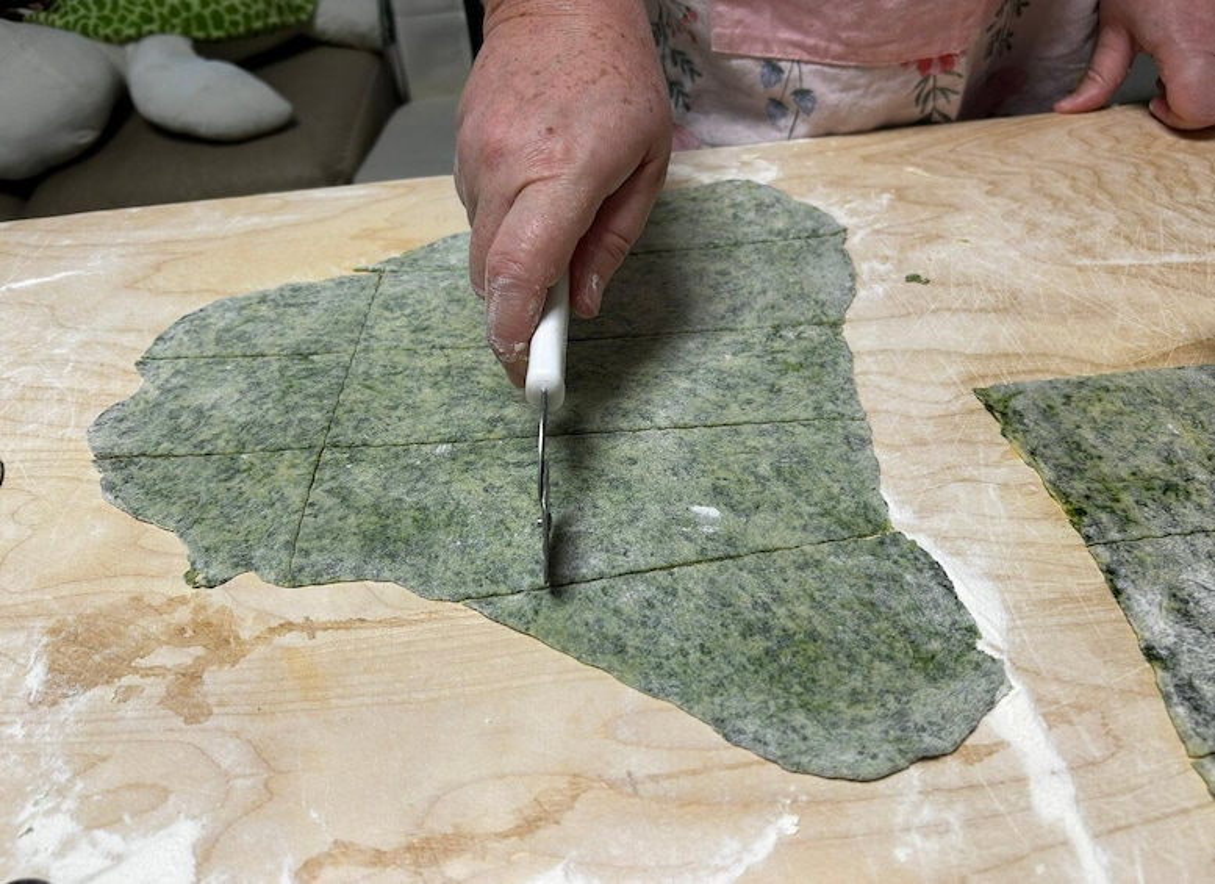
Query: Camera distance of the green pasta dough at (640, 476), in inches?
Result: Close to 26.3 inches.
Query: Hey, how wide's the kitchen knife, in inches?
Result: 0.7 inches
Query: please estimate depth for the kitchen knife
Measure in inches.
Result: Approximately 23.7 inches.
